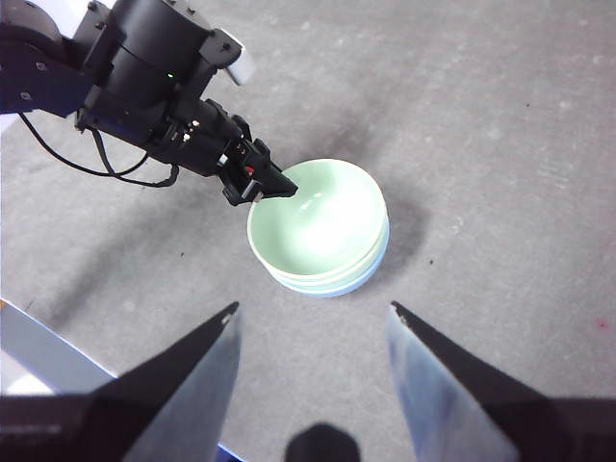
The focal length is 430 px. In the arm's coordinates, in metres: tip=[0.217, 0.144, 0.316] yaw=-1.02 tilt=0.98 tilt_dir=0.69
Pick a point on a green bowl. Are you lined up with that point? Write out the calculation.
Green bowl: pixel (311, 235)
Where the gripper would land if lowered straight down: (382, 452)
Gap right in the image ≈ -0.055 m
Gap up in the image ≈ 0.204 m
Image right, in the arm's axes = (cos(yaw), sin(yaw)) = (cos(-1.02), sin(-1.02)) = (0.523, -0.852)
Image up, in the arm's axes = (-sin(yaw), cos(yaw)) = (0.852, 0.523)
Move = gap right × image right + gap up × image up = -0.055 × (0.523, -0.852) + 0.204 × (0.852, 0.523) = (0.145, 0.154) m
New position = tip + move = (0.217, 0.144) + (0.145, 0.154) = (0.362, 0.298) m
Distance to move = √(0.145² + 0.154²) = 0.212 m
Lined up (within 0.02 m)? 0.212 ≥ 0.02, so no
